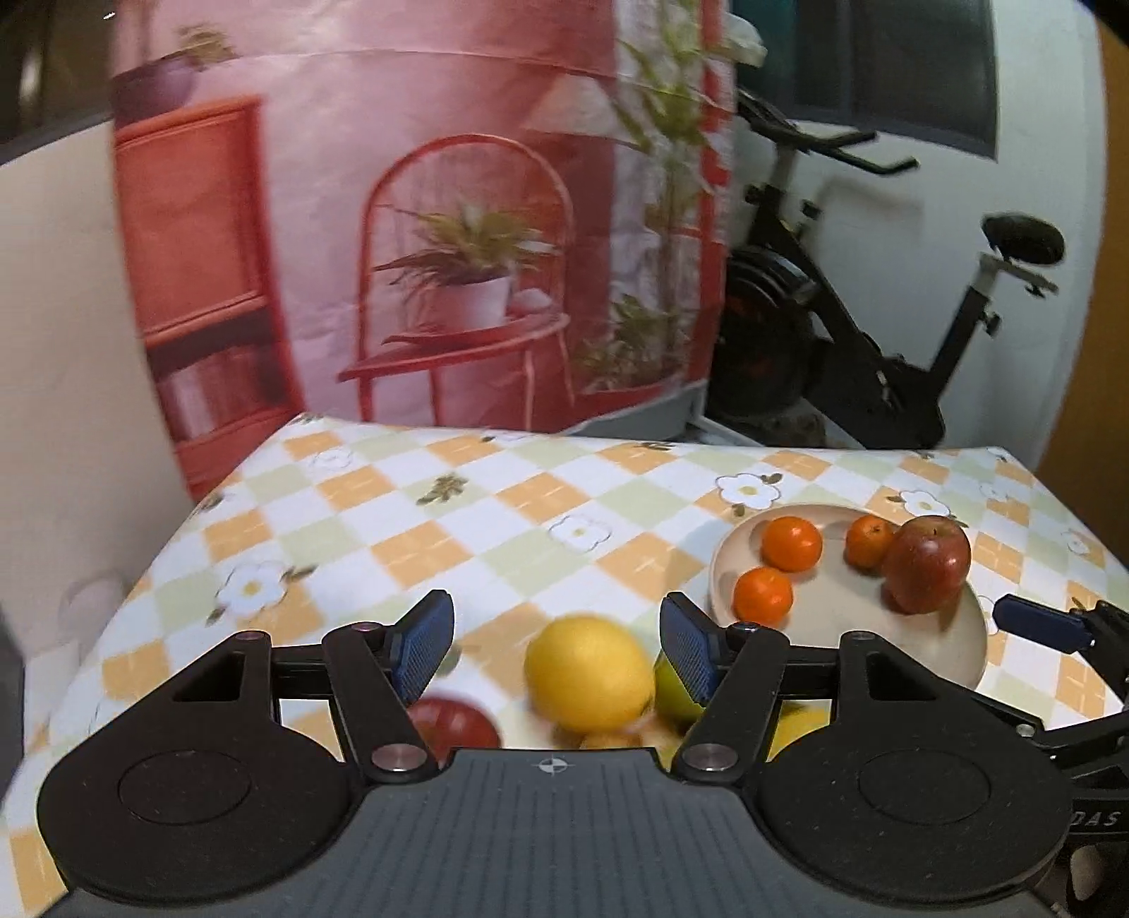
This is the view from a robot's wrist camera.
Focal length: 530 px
> How wide is the yellow lemon where the fingers would close on it? In cm, please. Format: JSON
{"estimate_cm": 5.9}
> what is distance of the big red-brown apple seen at (926, 563) to the camera
In cm, please. Format: JSON
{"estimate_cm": 26.7}
> I'm trying to tell which is farther from the camera, the exercise bike or the flower-checked tablecloth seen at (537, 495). Format: JSON
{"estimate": "exercise bike"}
> Please report the distance between the lens and the red apple seen at (452, 728). In cm, please. Format: JSON
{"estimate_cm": 18.9}
